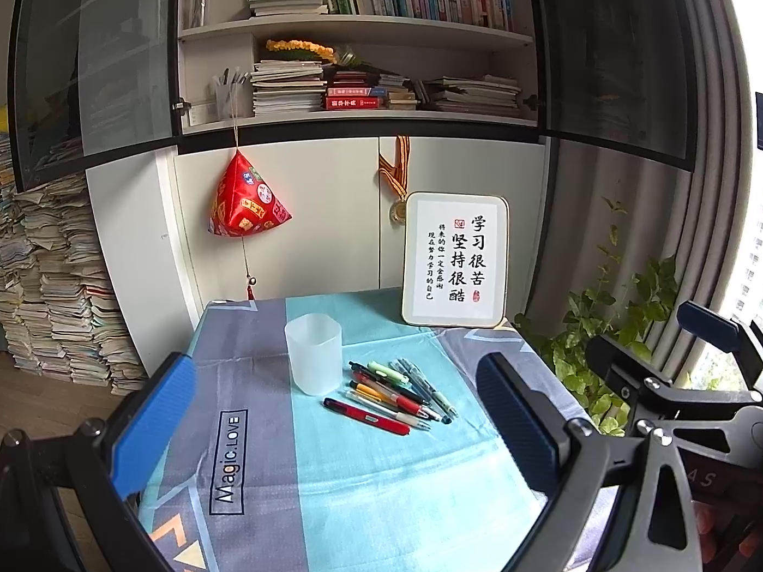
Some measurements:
How wide is the frosted plastic cup, for grasping purposes?
Answer:
71 mm
Which of these two is further from the camera: the white framed sign, the frosted plastic cup?
Answer:
That would be the white framed sign.
Compute the real length of the frosted plastic cup.
Answer:
I'd say 118 mm.
Who's farther from the camera here, the red pen near x=346, y=409 or the leafy plant?
Answer:
The leafy plant, it's more distant.
